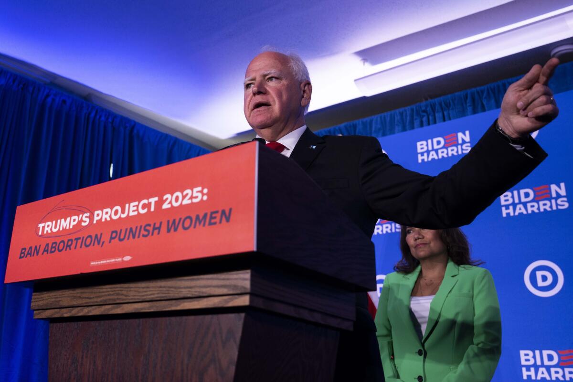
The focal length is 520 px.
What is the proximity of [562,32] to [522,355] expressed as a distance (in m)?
2.23

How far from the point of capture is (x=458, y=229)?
330 cm

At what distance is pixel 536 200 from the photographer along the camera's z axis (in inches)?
136

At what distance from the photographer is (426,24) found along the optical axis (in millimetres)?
3859

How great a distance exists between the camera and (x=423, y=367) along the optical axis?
278 cm

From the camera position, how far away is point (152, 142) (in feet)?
17.4

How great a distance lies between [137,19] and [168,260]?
11.5 ft

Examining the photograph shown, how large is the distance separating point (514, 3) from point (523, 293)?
200 cm

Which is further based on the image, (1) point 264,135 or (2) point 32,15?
(2) point 32,15

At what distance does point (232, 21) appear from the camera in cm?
383

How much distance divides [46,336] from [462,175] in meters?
3.90

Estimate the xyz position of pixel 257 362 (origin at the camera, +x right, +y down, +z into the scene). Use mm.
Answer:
(-42, 243, 742)

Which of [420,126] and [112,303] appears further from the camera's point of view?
[420,126]

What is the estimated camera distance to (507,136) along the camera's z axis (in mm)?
951

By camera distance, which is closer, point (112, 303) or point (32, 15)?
point (112, 303)

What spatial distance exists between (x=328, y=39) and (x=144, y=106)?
2080 millimetres

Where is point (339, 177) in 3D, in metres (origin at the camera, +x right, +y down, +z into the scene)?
(0.12, -0.03, 1.24)

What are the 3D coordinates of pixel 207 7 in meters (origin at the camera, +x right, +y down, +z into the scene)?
(-0.55, -1.29, 3.66)

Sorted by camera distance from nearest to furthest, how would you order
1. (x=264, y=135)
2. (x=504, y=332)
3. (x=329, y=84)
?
(x=264, y=135) → (x=504, y=332) → (x=329, y=84)

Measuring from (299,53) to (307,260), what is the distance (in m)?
3.66

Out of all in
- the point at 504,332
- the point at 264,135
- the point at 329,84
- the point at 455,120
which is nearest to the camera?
the point at 264,135

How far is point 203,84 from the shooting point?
472cm

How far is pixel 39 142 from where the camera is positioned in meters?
4.34
